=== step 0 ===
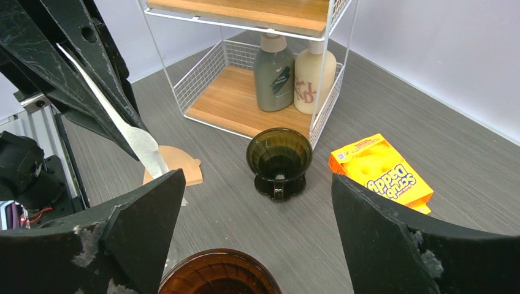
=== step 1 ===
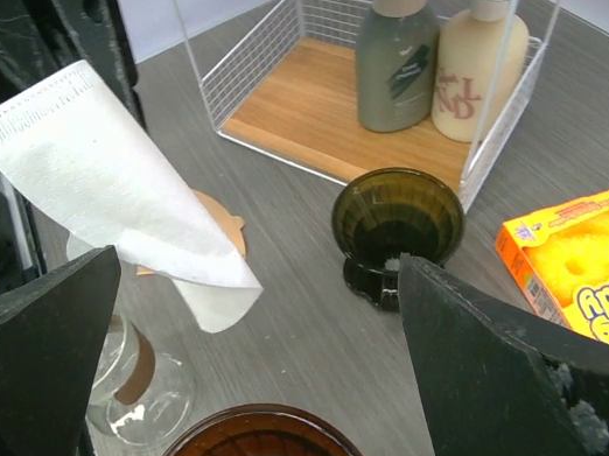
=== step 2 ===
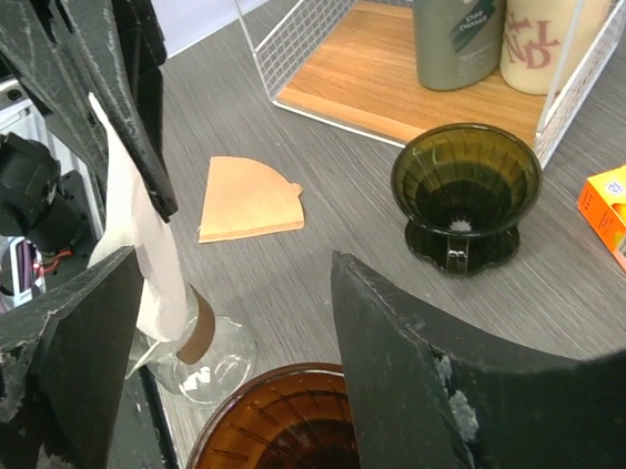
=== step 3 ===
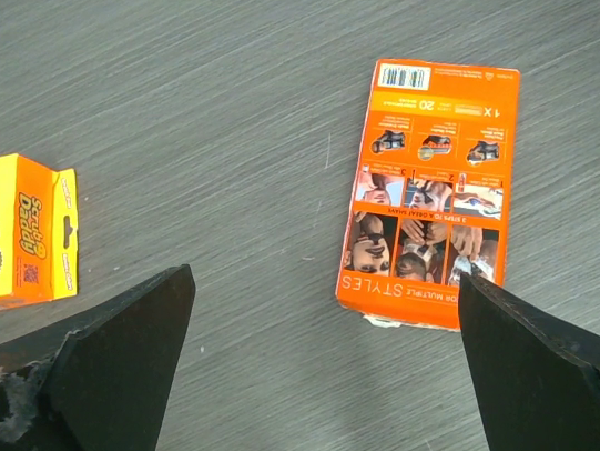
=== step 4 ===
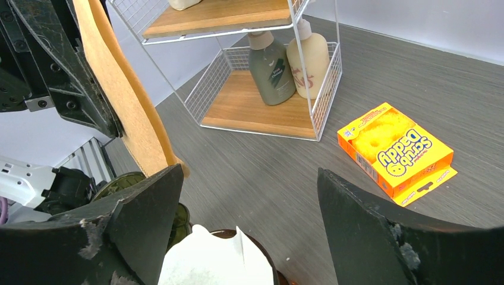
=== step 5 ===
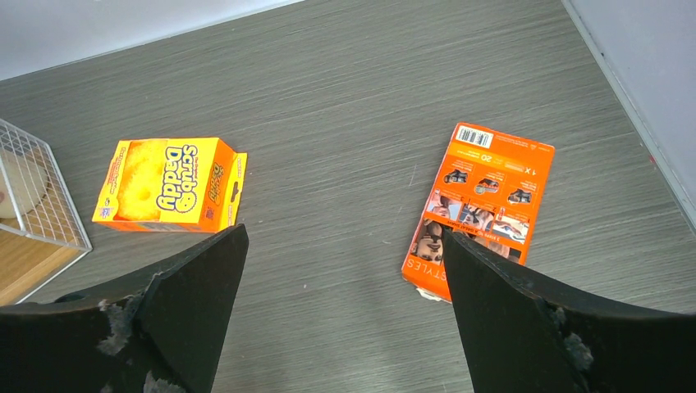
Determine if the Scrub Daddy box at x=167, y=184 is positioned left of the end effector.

yes

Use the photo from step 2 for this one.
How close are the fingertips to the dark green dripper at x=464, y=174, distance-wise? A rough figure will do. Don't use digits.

thirty-two centimetres

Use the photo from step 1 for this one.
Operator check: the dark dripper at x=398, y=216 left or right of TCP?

right

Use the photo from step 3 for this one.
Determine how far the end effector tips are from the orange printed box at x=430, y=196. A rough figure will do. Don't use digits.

eighteen centimetres

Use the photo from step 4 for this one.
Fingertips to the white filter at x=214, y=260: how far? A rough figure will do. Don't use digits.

ten centimetres

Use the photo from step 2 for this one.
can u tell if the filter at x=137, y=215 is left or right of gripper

left

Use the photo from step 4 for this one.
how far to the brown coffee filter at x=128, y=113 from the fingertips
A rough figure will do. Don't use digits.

eight centimetres

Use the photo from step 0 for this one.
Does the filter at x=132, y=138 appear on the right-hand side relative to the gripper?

no

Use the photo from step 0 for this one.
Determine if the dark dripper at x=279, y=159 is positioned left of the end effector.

no

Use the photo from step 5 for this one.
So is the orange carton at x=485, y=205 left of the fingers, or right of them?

right

